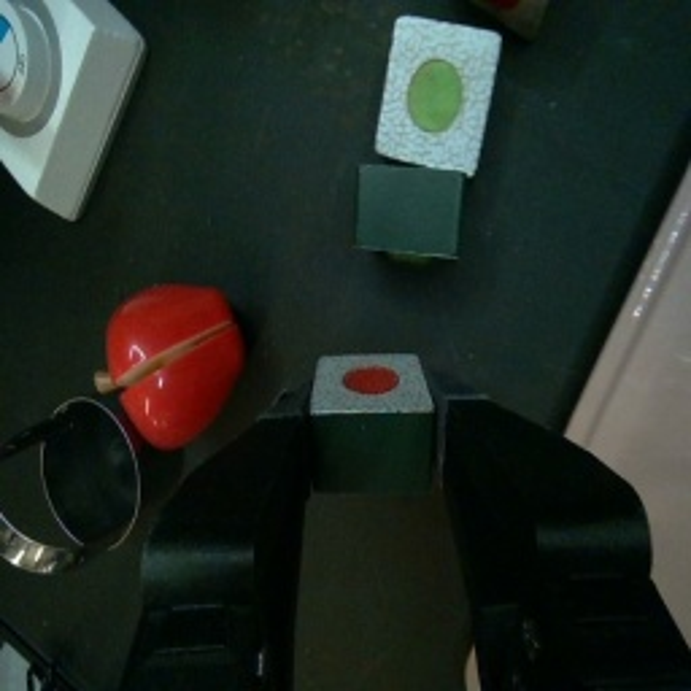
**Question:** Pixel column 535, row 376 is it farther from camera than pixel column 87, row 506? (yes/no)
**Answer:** no

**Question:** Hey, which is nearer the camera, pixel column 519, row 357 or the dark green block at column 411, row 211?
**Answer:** the dark green block at column 411, row 211

